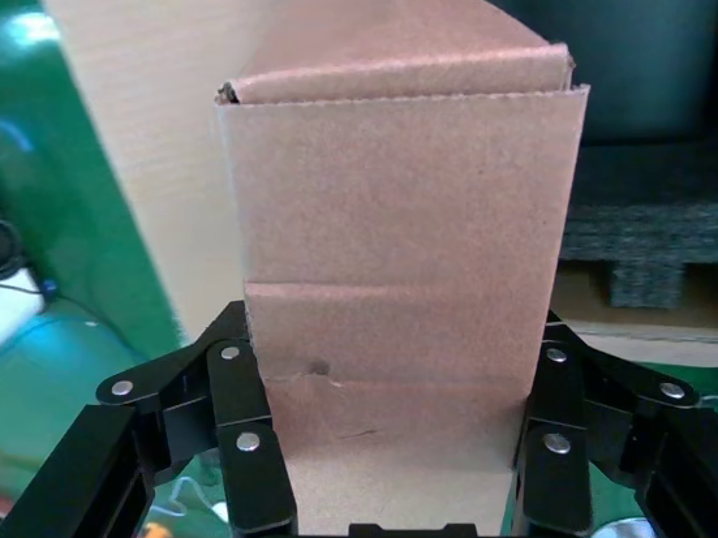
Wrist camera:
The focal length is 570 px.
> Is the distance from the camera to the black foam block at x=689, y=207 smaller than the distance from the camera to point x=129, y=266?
yes
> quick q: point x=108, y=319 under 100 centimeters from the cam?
no
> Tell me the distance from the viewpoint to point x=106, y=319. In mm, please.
~1654 millimeters
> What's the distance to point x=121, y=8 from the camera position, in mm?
~279 millimeters
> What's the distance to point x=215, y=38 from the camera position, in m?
~0.297 meters
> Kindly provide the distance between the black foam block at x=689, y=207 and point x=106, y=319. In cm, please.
~163.0 centimeters
